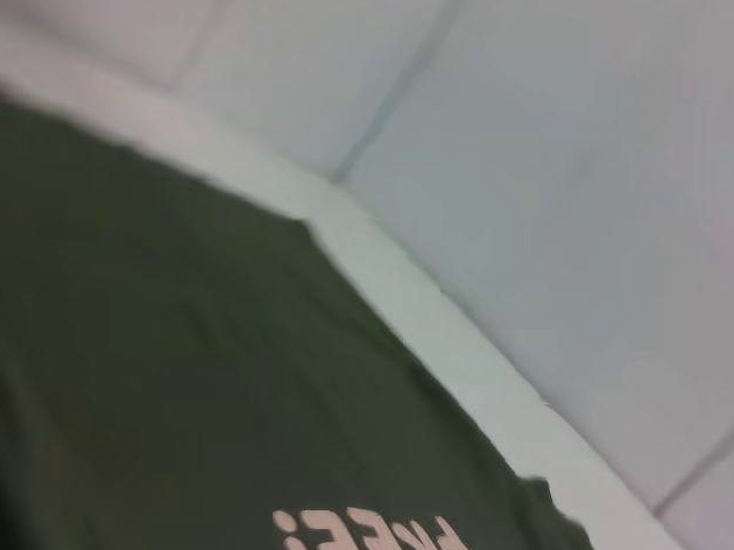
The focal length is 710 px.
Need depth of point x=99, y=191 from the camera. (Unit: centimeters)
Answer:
57.2 cm
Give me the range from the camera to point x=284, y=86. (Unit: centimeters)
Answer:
109.0 cm
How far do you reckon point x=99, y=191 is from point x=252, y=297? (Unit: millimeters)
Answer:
148 mm
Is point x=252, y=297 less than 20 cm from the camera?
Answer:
No
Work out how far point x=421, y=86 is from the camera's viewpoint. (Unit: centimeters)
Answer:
116.3 cm
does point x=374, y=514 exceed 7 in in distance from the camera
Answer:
Yes
